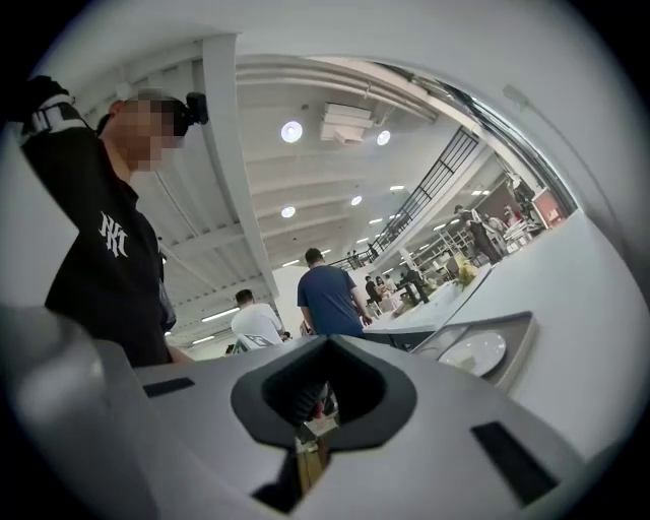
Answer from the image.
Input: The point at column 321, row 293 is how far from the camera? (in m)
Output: 1.265
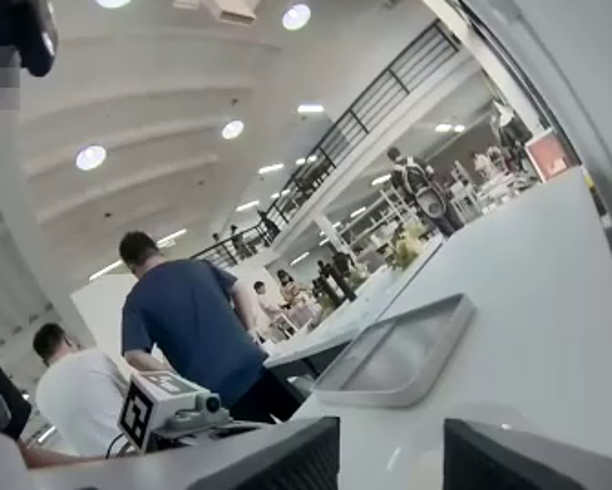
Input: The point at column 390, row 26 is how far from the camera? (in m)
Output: 4.191
